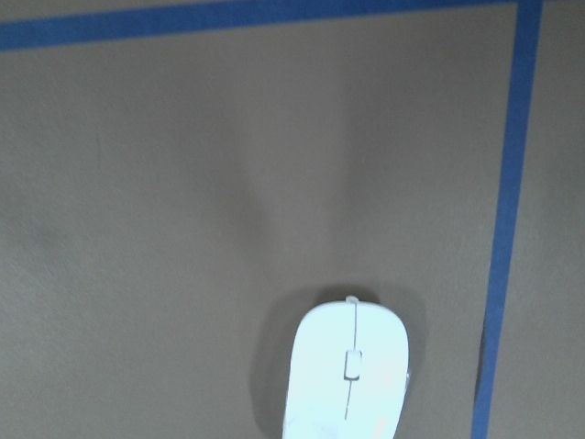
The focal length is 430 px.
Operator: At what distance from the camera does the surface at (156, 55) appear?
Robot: 0.163 metres.
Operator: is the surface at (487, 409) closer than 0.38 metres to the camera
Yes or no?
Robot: Yes.
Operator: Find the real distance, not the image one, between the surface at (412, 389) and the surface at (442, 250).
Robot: 0.086 metres.
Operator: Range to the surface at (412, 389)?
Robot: 0.235 metres.
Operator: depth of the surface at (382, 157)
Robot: 0.184 metres.
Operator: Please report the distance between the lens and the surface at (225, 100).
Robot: 0.171 metres.
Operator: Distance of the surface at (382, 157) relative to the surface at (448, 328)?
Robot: 0.100 metres.
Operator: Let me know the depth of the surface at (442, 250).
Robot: 0.203 metres.
